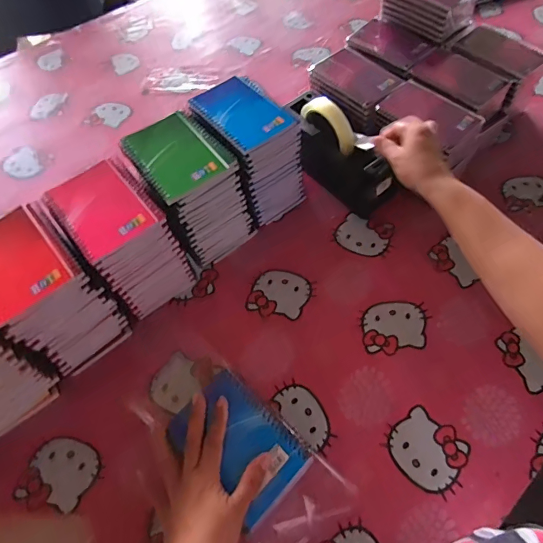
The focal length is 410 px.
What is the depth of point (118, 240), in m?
0.484
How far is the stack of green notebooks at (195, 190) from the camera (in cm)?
56.6
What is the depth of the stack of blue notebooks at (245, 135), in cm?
60.0
